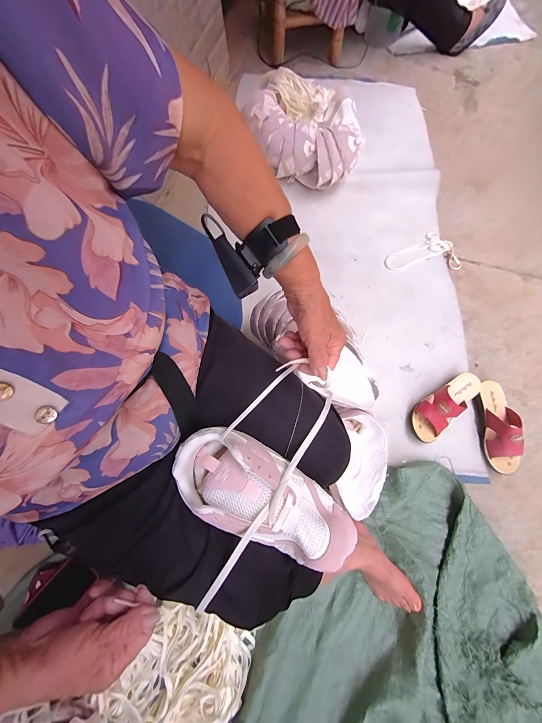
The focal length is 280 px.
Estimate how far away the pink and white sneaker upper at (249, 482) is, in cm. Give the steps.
Opposite edges: (177, 451), (353, 548)
Real span ≈ 24.1 cm
Span in pixels = √((353 − 177)² + (548 − 451)²) = 201 px
Depth = focal length × real span / span in pixels = 280 × 24.1 / 201 = 33.6 cm
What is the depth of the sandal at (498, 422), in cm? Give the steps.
Opposite edges: (497, 382), (504, 475)
Real span ≈ 23.3 cm
Span in pixels = √((504 − 497)² + (475 − 382)²) = 93 px
Depth = focal length × real span / span in pixels = 280 × 23.3 / 93 = 70.2 cm
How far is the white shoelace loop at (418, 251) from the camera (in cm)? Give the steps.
Opposite edges: (383, 261), (460, 261)
Real span ≈ 24.9 cm
Span in pixels = 460 − 383 = 77 px
Depth = focal length × real span / span in pixels = 280 × 24.9 / 77 = 90.5 cm
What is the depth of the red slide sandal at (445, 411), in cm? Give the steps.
Opposite edges: (475, 375), (415, 436)
Real span ≈ 21.8 cm
Span in pixels = √((475 − 415)² + (436 − 375)²) = 86 px
Depth = focal length × real span / span in pixels = 280 × 21.8 / 86 = 71.0 cm
